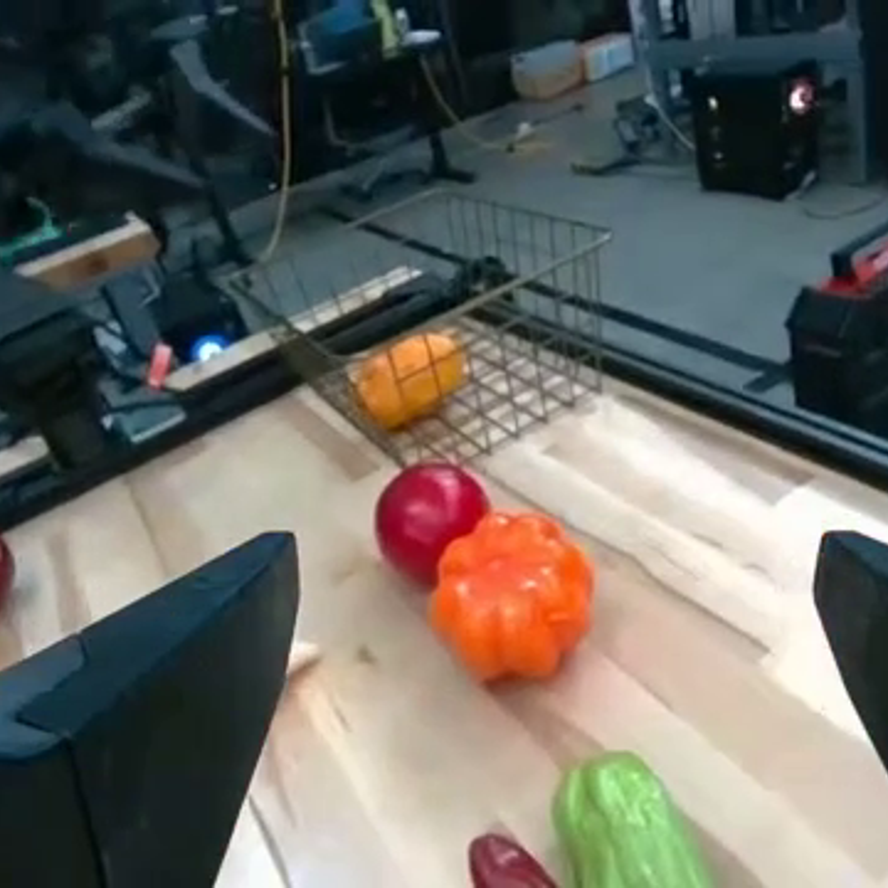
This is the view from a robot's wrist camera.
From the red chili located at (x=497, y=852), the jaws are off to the right as seen in the photo.
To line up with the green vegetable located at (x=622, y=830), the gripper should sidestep right.
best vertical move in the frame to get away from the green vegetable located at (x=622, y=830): up
